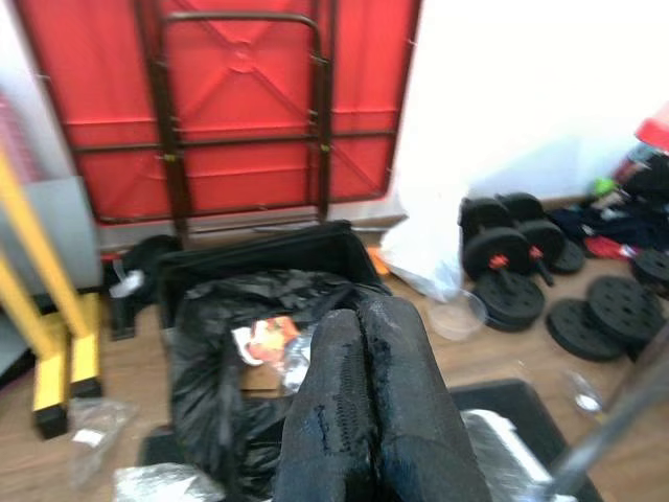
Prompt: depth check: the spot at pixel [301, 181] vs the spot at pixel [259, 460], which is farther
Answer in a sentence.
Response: Checking the spot at pixel [301, 181] against the spot at pixel [259, 460], the farther from the camera turns out to be the spot at pixel [301, 181].

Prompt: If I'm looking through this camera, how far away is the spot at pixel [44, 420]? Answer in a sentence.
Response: Seen from the camera, the spot at pixel [44, 420] lies at a depth of 0.870 m.

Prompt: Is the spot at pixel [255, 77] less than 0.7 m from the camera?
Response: Nope.

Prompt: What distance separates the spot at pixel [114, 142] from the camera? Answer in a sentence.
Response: The spot at pixel [114, 142] sits 0.985 m from the camera.

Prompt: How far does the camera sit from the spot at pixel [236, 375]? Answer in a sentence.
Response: By my estimate, the spot at pixel [236, 375] is 0.780 m from the camera.

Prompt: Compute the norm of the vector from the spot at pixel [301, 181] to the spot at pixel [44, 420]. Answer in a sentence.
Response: The distance from the spot at pixel [301, 181] to the spot at pixel [44, 420] is 0.810 m.

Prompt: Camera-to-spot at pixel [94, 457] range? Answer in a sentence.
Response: The camera sees the spot at pixel [94, 457] at a depth of 0.842 m.

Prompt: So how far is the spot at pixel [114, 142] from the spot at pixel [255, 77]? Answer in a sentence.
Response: The distance of the spot at pixel [114, 142] from the spot at pixel [255, 77] is about 0.365 m.

